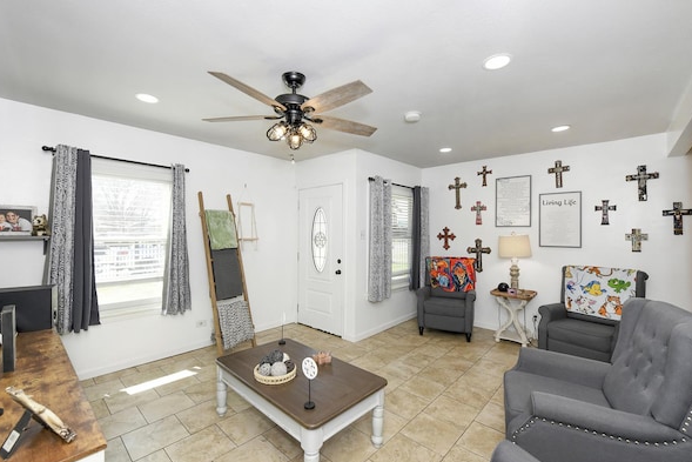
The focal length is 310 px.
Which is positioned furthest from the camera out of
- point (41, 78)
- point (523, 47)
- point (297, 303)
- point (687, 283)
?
point (297, 303)

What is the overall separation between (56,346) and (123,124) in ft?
7.24

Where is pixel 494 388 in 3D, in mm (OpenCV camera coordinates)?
(1352, 1441, 2846)

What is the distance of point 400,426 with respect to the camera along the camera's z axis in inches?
90.4

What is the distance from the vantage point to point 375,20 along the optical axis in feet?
5.36

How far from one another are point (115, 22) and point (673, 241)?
17.2 feet

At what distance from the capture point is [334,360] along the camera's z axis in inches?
94.4

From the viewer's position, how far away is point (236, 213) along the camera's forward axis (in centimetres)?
407

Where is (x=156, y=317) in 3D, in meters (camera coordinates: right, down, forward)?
(-2.10, 0.96, 3.40)

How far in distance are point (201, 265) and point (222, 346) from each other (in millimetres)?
992

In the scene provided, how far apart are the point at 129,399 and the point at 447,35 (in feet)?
11.8

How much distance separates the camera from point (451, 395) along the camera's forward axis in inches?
108

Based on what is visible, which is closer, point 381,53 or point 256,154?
point 381,53

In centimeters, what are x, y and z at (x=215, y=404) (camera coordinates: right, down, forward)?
(-108, 144, 254)

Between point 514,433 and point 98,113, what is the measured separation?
4.03 m

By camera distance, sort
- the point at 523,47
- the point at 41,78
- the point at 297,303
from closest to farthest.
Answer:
the point at 523,47
the point at 41,78
the point at 297,303

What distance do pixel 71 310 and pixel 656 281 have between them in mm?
5998

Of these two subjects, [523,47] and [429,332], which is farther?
[429,332]

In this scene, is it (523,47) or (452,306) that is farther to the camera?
(452,306)

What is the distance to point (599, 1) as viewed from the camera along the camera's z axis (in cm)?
151

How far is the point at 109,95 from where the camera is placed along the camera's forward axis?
2488 mm

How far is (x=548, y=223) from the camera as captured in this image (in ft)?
13.5

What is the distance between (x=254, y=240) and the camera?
4.22m
